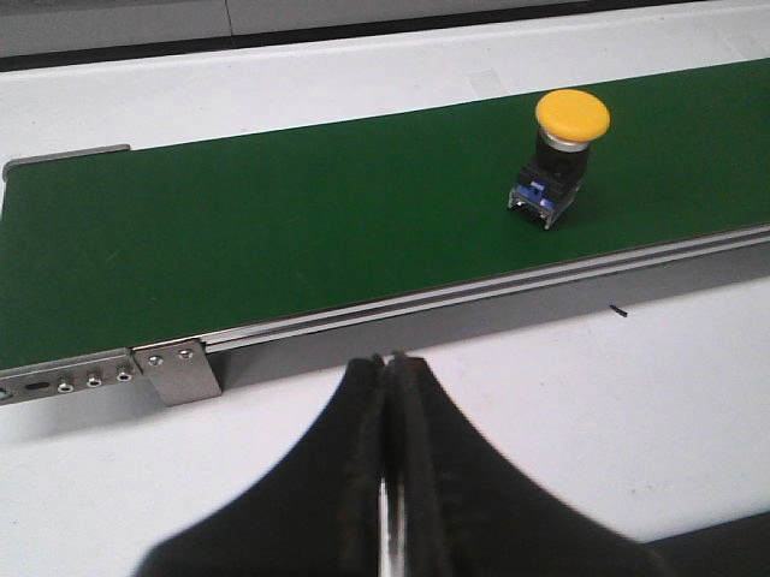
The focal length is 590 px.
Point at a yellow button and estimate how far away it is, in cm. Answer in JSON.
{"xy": [570, 114], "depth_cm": 31.1}
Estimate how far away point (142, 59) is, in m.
0.557
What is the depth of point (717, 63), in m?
0.583
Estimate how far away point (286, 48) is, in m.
0.574
